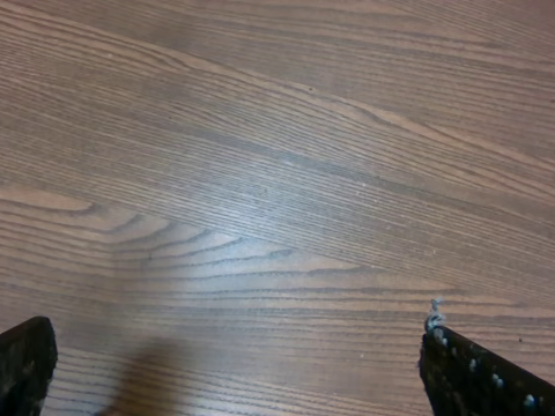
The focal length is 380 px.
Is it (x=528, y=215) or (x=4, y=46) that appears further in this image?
(x=528, y=215)

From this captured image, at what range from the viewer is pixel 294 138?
0.37 meters

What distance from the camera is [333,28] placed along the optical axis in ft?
1.31

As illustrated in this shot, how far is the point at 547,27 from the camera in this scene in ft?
1.55

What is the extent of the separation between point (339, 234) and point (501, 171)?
201mm

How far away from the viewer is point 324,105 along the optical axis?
0.38m

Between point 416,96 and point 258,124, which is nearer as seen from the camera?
point 258,124

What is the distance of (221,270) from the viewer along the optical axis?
0.33 metres

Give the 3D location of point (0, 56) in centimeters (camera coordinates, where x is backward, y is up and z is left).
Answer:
(-31.1, 13.6, 24.7)

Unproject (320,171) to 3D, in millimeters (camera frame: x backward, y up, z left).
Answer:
(-372, 36, -41)

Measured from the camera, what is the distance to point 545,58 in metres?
0.46

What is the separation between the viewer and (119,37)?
341mm

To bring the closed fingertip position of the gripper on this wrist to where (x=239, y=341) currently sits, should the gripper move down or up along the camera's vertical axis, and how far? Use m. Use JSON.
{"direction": "down", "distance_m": 0.084}

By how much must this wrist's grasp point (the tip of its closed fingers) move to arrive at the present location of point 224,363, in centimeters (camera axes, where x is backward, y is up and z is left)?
(-22.9, -10.2, 3.7)

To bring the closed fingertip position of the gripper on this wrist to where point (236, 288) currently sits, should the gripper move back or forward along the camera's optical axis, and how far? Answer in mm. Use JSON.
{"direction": "forward", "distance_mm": 241}

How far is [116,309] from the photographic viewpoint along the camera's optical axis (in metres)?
0.31

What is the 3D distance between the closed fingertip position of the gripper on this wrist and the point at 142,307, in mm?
248

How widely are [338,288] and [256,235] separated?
9.3 centimetres

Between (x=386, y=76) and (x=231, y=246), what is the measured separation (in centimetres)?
24.3

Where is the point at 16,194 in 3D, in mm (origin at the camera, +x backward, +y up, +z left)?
(-299, 11, 222)

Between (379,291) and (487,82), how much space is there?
0.878 feet

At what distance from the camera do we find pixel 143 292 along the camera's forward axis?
0.32 m

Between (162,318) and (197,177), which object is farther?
(197,177)

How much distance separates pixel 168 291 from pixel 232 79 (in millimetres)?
209

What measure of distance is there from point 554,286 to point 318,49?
35.2cm
